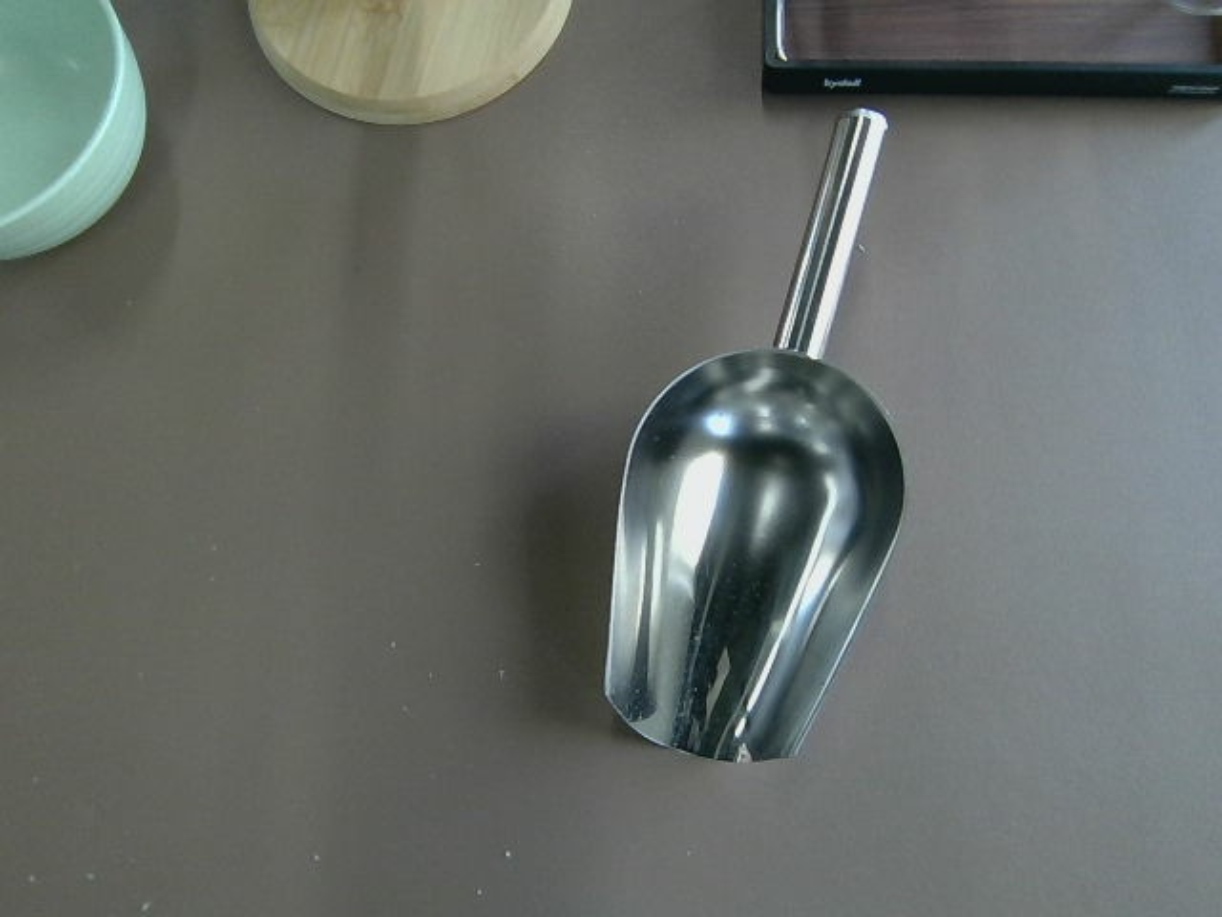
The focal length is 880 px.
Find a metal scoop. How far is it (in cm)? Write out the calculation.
Location: (760, 501)
Endpoints: (645, 415), (899, 448)
Size in pixels = √((899 - 645)² + (448 - 415)²) = 256 px
True size ≈ 8.7 cm
Depth = focal length × true size / size in pixels = 880 × 8.7 / 256 = 29.9 cm
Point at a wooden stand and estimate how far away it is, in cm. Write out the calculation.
Location: (388, 62)
Endpoints: (270, 62), (539, 62)
Size in pixels = 539 - 270 = 269 px
True size ≈ 12.0 cm
Depth = focal length × true size / size in pixels = 880 × 12.0 / 269 = 39.3 cm
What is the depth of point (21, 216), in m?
0.325
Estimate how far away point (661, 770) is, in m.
0.323
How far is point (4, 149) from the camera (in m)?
0.386
